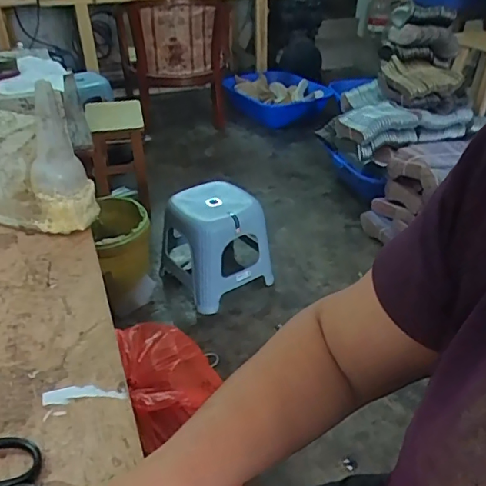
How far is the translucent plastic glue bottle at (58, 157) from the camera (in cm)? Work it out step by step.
Edges: (47, 81), (69, 233)
Physical span ≈ 19.9 cm
Apparent span = sqrt((69 - 47)^2 + (233 - 81)^2) = 154 px
Focal length ≈ 490 px
Distance = focal length * physical span / apparent span = 490 * 19.9 / 154 = 63.3 cm
